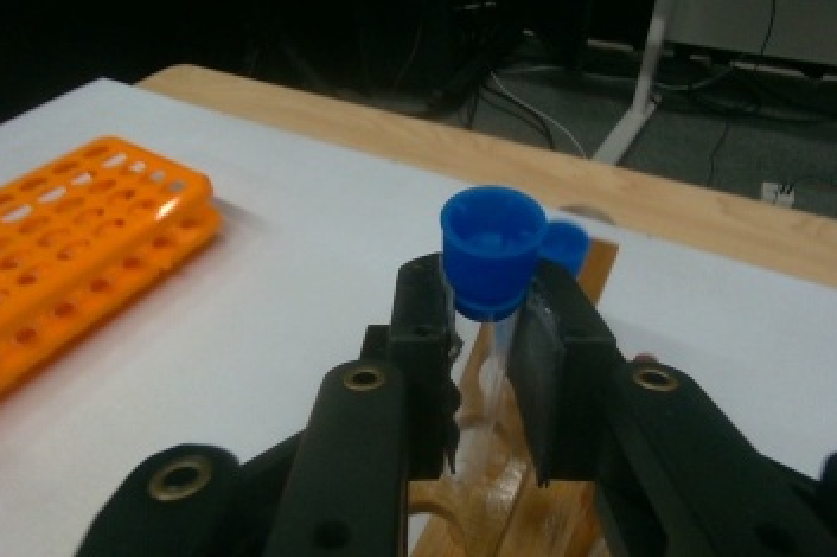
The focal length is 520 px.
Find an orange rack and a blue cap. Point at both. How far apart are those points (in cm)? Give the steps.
Orange rack: at (46, 252), depth ~ 28.7 cm
Blue cap: at (494, 221), depth ~ 7.6 cm
Gap across the image ~ 22.4 cm
Depth gap = 28.7 - 7.6 = 21.1 cm
Straight-line distance = sqrt(gap across the image**2 + depth gap**2) = sqrt(22.4**2 + 21.1**2) = 30.8 cm
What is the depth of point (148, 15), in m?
1.256
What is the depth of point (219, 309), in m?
0.313
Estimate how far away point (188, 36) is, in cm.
138.9
